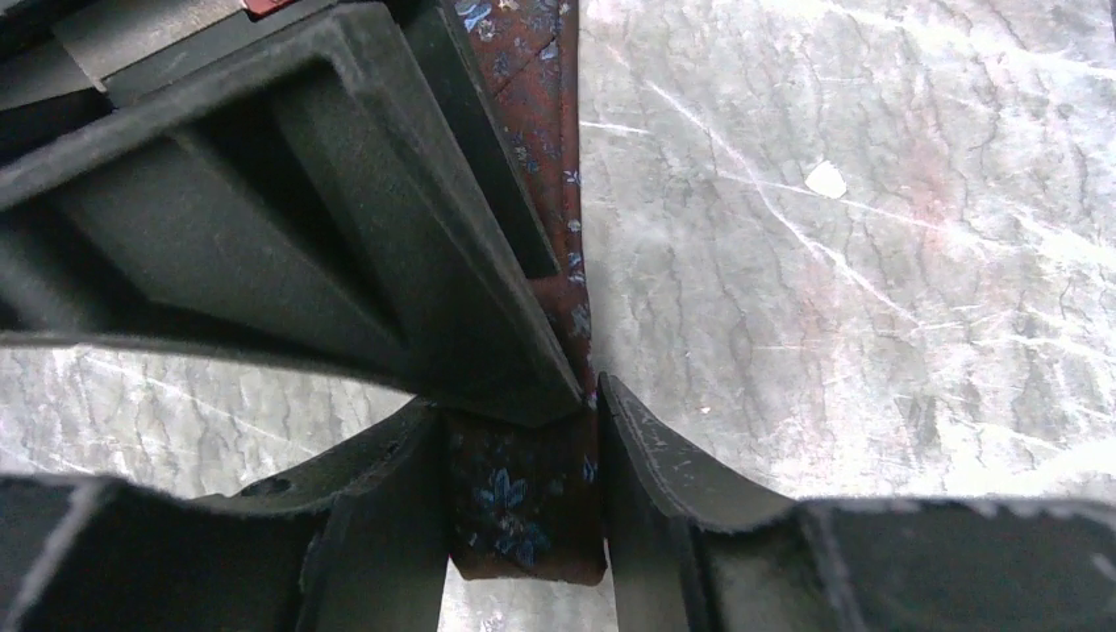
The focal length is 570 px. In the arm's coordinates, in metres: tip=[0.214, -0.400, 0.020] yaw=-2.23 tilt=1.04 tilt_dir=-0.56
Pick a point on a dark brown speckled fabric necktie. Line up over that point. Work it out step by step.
Dark brown speckled fabric necktie: pixel (524, 490)
Going straight down, the gripper lands at: (533, 386)
Gap right in the image ≈ 0.002 m
Gap up in the image ≈ -0.024 m
Image right, in the arm's axes = (cos(yaw), sin(yaw)) = (cos(-2.23), sin(-2.23)) = (-0.612, -0.790)
Image up, in the arm's axes = (-sin(yaw), cos(yaw)) = (0.790, -0.612)
Move = gap right * image right + gap up * image up = 0.002 * (-0.612, -0.790) + (-0.024) * (0.790, -0.612) = (-0.020, 0.013) m
Target = tip + move = (0.214, -0.400) + (-0.020, 0.013) = (0.194, -0.387) m
Distance to move = sqrt((-0.020)^2 + 0.013^2) = 0.024 m
Lined up to begin with (within 0.02 m)? 0.024 >= 0.02, so no
